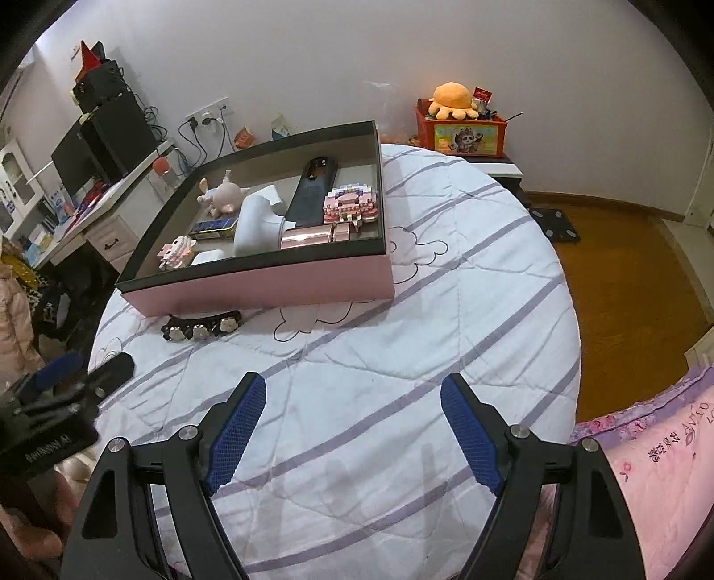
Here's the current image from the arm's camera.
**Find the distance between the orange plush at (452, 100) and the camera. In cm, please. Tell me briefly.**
The orange plush at (452, 100) appears at a camera distance of 72.2 cm.

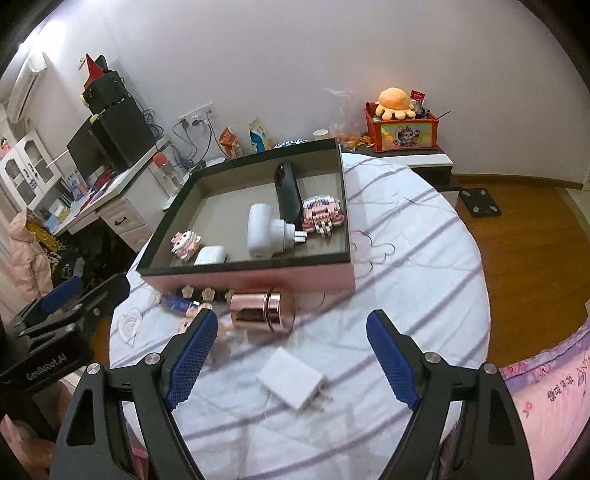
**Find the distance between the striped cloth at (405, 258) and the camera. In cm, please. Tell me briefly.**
The striped cloth at (405, 258) appears at a camera distance of 22.6 cm.

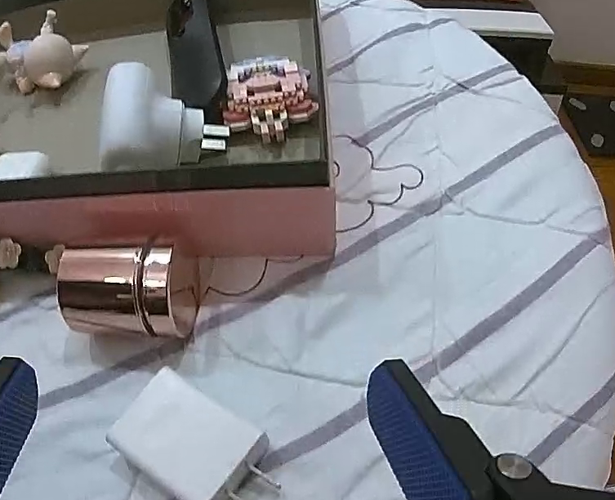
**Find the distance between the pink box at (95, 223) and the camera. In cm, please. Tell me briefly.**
The pink box at (95, 223) appears at a camera distance of 21.8 cm.

